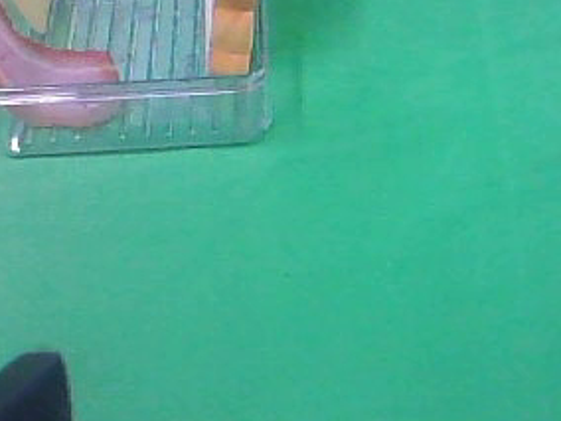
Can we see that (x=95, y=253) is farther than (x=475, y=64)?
No

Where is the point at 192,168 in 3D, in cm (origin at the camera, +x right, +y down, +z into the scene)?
(-4.1, -1.9, 46.0)

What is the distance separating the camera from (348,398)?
1.268 feet

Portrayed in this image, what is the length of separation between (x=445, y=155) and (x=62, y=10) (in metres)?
0.221

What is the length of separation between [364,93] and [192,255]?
0.399 ft

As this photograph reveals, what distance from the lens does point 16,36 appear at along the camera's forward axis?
473 mm

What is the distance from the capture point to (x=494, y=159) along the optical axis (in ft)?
1.485

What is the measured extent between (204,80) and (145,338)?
0.380ft

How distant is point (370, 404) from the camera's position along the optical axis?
1.260 ft

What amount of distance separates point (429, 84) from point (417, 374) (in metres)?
0.159

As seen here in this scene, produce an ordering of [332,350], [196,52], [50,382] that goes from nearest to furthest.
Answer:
[50,382] < [332,350] < [196,52]

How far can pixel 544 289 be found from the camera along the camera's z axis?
1.342 feet

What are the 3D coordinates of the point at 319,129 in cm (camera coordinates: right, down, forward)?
(1.8, -3.9, 47.0)

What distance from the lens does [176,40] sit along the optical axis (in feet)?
1.676

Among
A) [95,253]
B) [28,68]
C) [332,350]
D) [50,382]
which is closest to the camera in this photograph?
[50,382]

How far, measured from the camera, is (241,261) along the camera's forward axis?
42.8cm

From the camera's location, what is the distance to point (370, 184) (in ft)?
1.469

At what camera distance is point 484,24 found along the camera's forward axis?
50.6 centimetres

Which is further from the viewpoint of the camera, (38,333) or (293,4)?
(293,4)

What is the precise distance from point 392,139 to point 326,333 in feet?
0.354

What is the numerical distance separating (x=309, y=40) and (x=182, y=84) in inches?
3.69

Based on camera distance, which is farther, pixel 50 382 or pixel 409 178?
pixel 409 178

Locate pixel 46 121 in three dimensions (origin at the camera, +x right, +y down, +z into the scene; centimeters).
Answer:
(-10.8, -4.1, 46.3)
